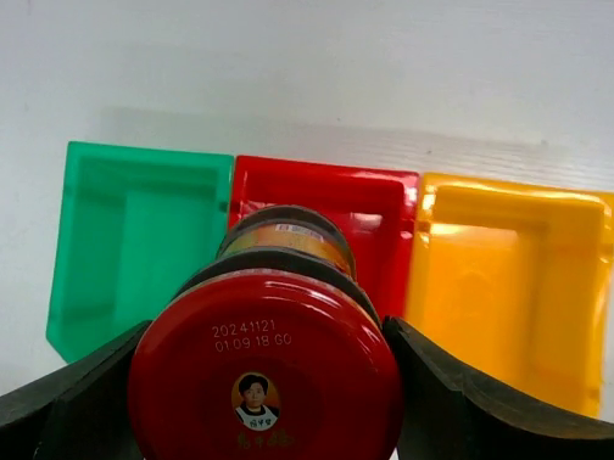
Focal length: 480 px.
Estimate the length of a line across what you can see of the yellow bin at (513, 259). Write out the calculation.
Real size ≈ 11.8 cm
Opposite edges: (410, 282), (607, 305)
Apparent size = √((607 - 410)² + (305 - 282)²) = 198 px
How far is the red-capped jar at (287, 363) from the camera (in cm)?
10.8
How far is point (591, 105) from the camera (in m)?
0.364
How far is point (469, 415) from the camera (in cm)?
7.7
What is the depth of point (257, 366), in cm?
10.1
